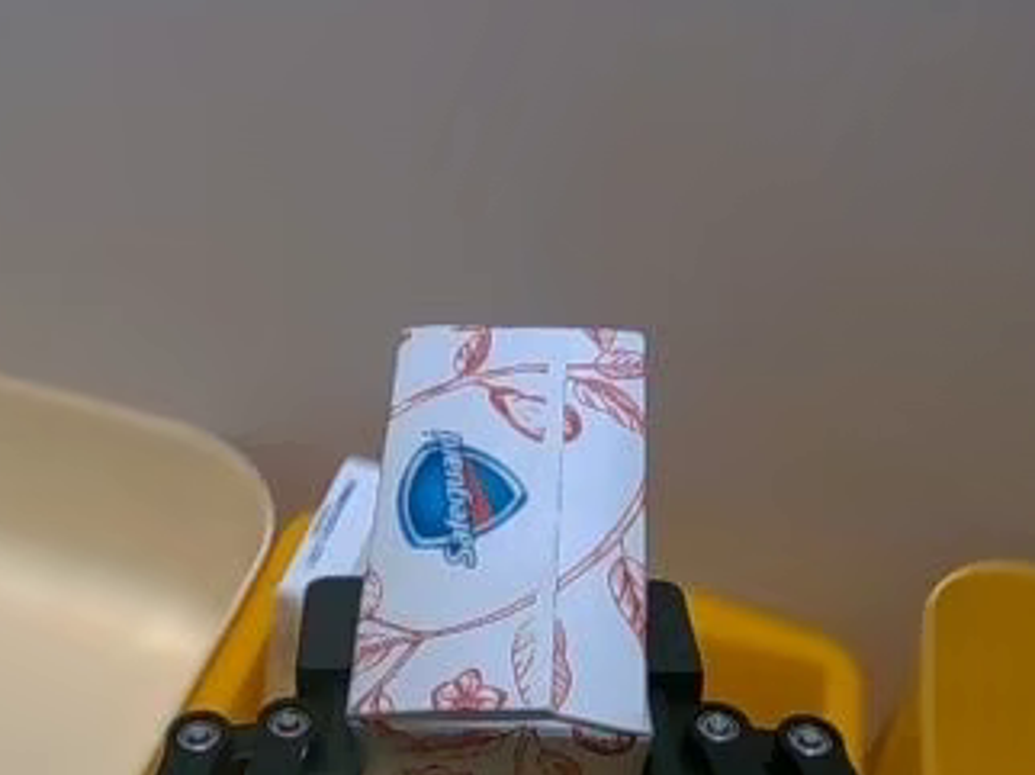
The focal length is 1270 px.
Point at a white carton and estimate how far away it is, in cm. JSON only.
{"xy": [499, 641], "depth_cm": 14.8}
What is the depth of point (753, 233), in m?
0.331
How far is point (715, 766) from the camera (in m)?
0.144
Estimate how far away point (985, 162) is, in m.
0.304
